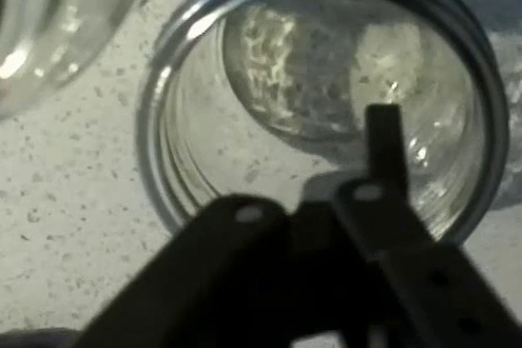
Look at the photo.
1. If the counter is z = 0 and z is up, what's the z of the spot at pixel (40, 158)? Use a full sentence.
Measured up from the counter, the spot at pixel (40, 158) is at 0.000m.
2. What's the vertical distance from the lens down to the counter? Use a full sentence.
The lens's height over the counter is 0.233m.
